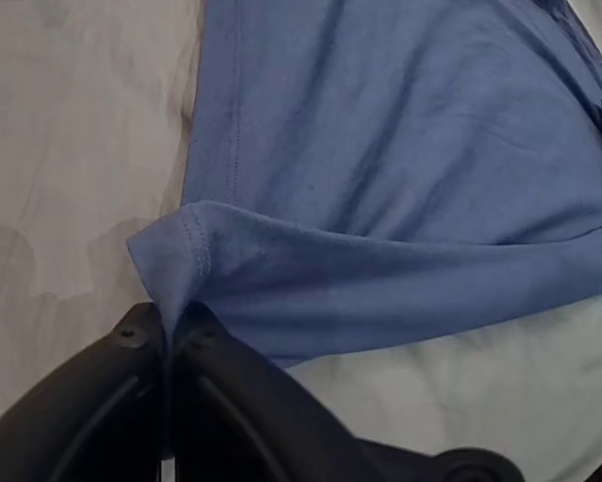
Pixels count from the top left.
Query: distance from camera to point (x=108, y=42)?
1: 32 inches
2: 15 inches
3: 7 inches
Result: 3
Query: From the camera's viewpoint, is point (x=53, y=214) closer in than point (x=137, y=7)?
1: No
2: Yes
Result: 2
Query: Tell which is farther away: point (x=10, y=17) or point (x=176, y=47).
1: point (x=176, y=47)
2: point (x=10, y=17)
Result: 1
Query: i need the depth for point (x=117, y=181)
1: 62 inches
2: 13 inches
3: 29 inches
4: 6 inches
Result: 4
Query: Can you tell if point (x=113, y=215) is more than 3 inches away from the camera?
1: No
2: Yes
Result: 2
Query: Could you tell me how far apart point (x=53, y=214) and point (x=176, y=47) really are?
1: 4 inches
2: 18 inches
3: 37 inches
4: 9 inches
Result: 1
